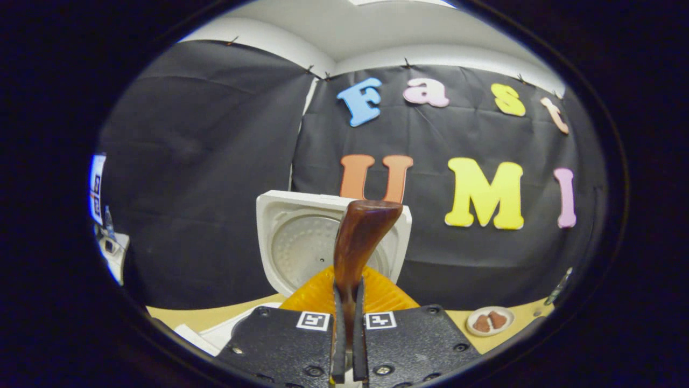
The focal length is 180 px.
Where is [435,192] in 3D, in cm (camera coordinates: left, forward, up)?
(-34.1, 59.4, 2.2)

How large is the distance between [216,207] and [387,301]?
0.69 meters

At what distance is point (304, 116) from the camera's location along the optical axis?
2.826 feet

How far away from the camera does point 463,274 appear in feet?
1.55

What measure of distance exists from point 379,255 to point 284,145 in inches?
30.39

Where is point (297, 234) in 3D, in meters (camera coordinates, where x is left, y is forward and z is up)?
(0.059, 0.205, -0.052)

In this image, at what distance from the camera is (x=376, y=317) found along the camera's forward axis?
0.06 meters

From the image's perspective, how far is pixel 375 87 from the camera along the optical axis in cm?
74.8

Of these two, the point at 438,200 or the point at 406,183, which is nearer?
the point at 438,200

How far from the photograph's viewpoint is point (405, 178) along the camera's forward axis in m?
0.65

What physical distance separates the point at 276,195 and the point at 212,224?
0.55 meters

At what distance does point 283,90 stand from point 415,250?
1.07m

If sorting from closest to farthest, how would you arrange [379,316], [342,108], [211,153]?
[379,316]
[211,153]
[342,108]

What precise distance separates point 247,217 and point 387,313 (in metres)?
0.72

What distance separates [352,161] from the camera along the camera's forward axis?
743 mm

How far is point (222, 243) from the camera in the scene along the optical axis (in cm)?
54.6

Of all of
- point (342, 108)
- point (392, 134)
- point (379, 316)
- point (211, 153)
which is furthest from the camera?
point (342, 108)

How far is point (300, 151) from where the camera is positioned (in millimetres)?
827

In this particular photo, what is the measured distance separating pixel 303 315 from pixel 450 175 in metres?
0.69

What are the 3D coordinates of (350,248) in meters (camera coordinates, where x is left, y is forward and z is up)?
(-0.003, 0.095, -0.033)

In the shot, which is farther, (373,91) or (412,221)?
(373,91)

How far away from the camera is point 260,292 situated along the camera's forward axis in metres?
0.65

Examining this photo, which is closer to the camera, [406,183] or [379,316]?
[379,316]
